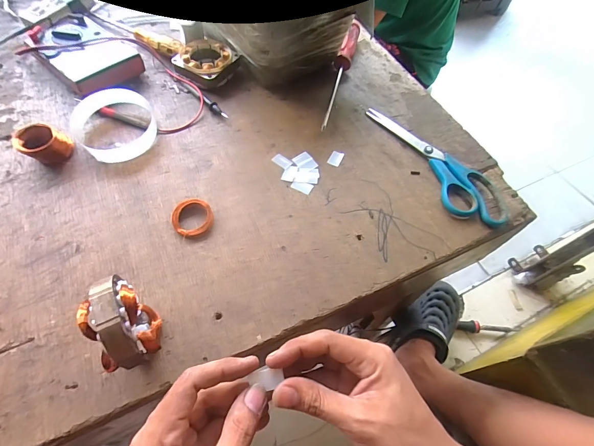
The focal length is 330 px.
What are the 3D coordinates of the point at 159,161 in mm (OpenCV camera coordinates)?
(-173, -78, 412)

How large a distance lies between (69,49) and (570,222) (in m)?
1.637

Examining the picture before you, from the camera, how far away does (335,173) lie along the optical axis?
0.421 metres

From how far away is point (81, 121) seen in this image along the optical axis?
16.81 inches

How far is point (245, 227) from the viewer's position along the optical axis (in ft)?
1.221

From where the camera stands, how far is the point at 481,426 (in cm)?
44.1

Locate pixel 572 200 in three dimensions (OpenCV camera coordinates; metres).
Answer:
(1.113, -0.090, 1.321)

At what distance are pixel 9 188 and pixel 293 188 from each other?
0.326 m

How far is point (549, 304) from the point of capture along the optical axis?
2.833 feet

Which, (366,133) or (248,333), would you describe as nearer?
(248,333)

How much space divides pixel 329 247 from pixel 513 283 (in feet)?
2.552

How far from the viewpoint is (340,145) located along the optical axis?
44.7 centimetres

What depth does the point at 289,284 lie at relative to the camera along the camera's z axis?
34.0cm

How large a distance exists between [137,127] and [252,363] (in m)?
0.353

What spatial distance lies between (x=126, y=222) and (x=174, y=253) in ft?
0.229

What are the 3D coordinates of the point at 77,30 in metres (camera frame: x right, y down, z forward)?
(-0.332, -0.291, 0.496)

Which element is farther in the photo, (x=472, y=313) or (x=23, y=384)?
(x=472, y=313)

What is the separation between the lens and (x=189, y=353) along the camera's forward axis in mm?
299

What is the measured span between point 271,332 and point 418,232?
20.3 cm

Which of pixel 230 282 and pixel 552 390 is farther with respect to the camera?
pixel 552 390

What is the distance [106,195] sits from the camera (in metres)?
0.379

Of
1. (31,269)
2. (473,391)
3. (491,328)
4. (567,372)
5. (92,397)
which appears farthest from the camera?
(491,328)

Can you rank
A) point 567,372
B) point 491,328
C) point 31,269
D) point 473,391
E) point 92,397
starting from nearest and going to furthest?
point 92,397 < point 31,269 < point 567,372 < point 473,391 < point 491,328
